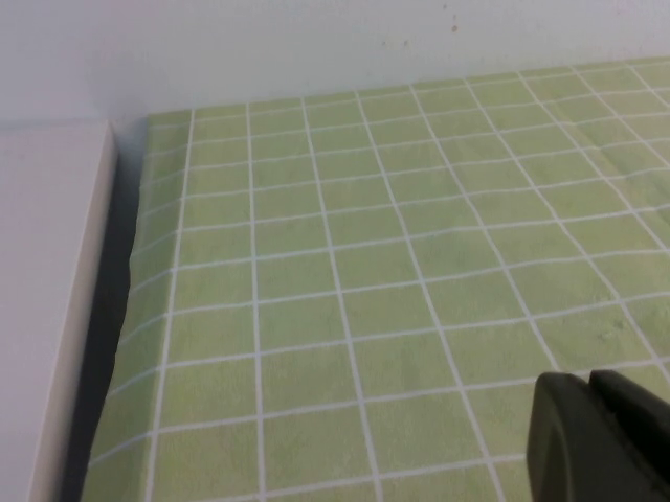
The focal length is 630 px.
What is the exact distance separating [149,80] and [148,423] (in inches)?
14.22

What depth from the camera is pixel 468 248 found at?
0.408 metres

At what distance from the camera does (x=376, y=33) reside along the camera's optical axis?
573 millimetres

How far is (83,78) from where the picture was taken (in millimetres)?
569

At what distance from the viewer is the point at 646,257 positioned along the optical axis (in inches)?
15.13

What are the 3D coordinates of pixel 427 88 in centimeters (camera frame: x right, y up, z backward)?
(9.0, 16.1, -59.7)

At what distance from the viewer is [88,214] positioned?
480mm

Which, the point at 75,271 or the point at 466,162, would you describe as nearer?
the point at 75,271

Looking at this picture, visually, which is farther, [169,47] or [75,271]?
[169,47]

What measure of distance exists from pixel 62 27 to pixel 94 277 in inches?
9.14

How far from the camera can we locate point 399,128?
54.2cm

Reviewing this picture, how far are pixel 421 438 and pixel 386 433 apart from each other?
1.7 cm

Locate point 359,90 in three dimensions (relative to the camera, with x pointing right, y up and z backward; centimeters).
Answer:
(2.7, 16.1, -60.5)

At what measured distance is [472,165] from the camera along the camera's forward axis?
0.485 meters

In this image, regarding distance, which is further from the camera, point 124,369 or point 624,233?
point 624,233

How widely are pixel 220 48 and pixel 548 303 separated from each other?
1.212ft

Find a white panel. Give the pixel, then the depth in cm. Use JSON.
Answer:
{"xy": [42, 294], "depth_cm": 40.9}

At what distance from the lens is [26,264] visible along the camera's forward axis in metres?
0.434
